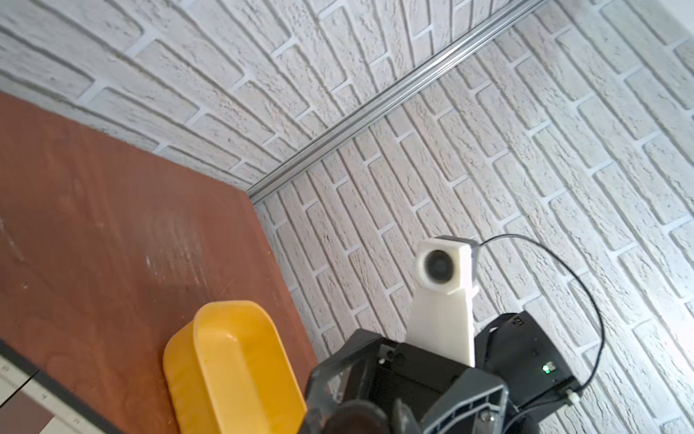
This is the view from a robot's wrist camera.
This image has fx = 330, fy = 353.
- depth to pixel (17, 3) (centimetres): 36
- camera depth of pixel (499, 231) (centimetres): 68
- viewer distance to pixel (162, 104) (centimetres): 53
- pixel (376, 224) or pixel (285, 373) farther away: pixel (376, 224)
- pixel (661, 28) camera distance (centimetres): 64
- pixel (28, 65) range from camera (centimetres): 40
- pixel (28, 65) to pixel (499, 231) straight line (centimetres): 76
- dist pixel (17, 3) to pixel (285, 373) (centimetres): 50
